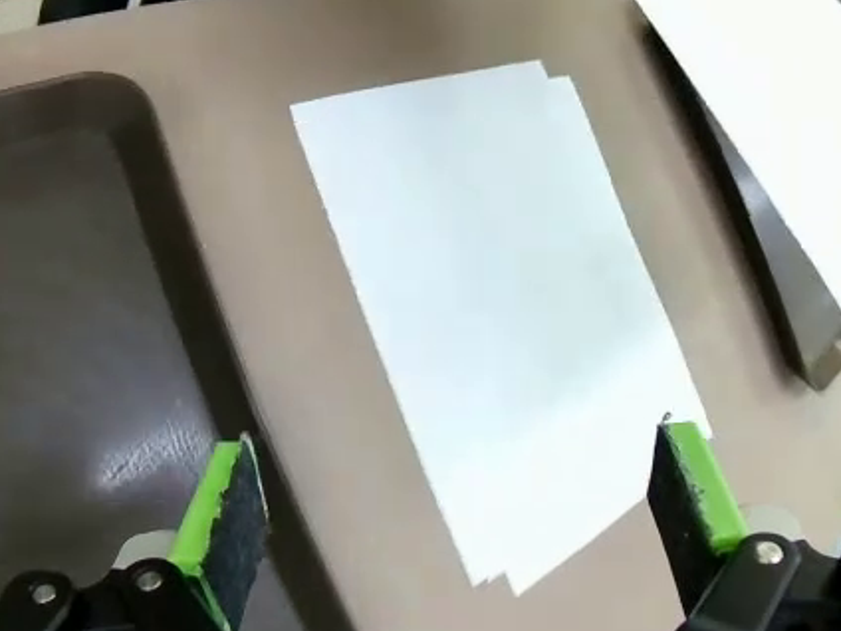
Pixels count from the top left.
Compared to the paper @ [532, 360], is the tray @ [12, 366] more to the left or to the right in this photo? Left.
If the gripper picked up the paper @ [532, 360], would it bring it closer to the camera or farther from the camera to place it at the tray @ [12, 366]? Closer.
